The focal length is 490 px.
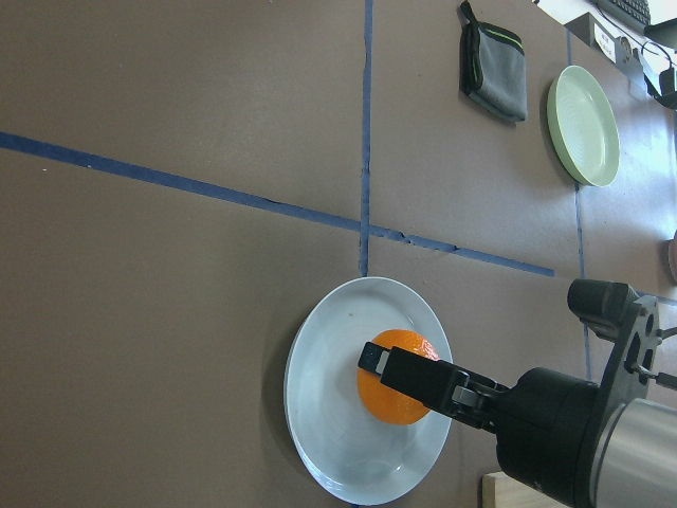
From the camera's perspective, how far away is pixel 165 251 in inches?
13.68

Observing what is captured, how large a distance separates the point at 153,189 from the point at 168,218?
2.2cm

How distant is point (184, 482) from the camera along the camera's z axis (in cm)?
33.2

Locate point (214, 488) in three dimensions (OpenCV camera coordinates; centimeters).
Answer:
(-8.7, 16.2, 34.4)

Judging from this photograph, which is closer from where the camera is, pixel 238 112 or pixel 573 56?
pixel 238 112

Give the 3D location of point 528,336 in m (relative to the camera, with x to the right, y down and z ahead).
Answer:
(0.230, 0.096, 0.598)

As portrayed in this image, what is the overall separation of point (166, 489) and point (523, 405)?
23.5cm

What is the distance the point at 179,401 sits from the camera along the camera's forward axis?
0.34 m

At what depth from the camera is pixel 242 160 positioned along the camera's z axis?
1.295 ft

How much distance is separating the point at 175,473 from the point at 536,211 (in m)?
0.53

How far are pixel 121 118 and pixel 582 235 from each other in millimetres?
633

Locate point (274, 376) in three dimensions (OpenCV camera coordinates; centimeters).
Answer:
(-5.0, 9.3, 38.4)

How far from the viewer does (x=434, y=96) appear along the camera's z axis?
0.56 metres

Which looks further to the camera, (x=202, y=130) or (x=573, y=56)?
(x=573, y=56)

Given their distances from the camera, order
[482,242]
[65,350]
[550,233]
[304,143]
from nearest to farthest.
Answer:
[65,350] < [304,143] < [482,242] < [550,233]

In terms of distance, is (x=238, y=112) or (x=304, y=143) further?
(x=304, y=143)

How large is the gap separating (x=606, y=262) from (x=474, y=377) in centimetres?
53.1

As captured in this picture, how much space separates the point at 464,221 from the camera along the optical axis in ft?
1.82

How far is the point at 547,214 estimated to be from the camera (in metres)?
0.67

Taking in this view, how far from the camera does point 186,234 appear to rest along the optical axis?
1.175ft

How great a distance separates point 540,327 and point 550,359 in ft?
0.14

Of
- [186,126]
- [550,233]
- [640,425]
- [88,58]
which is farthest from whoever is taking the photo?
[550,233]

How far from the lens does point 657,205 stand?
0.91 m
